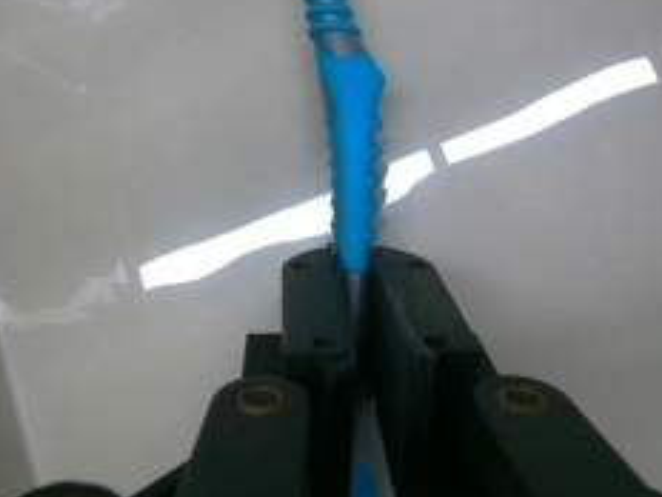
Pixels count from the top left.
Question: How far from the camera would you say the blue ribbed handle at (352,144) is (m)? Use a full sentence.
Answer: Seen from the camera, the blue ribbed handle at (352,144) lies at a depth of 0.089 m.

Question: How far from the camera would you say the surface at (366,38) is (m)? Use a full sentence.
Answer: Seen from the camera, the surface at (366,38) lies at a depth of 0.122 m.

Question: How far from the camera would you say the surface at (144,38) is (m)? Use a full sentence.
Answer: Seen from the camera, the surface at (144,38) lies at a depth of 0.130 m.

